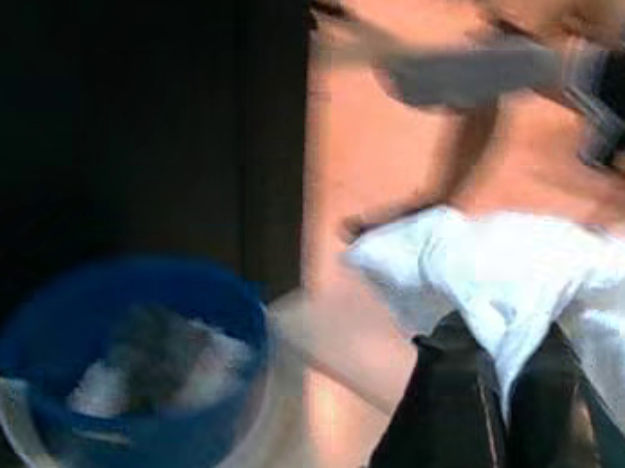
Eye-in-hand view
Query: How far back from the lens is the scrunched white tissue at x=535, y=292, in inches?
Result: around 4 in
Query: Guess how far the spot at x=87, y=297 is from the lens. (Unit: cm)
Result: around 98 cm
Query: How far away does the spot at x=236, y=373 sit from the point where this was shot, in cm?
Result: around 96 cm
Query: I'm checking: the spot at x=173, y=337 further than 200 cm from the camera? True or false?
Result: false
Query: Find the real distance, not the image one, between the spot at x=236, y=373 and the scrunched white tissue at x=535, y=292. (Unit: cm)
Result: around 90 cm
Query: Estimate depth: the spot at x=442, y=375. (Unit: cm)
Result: around 8 cm
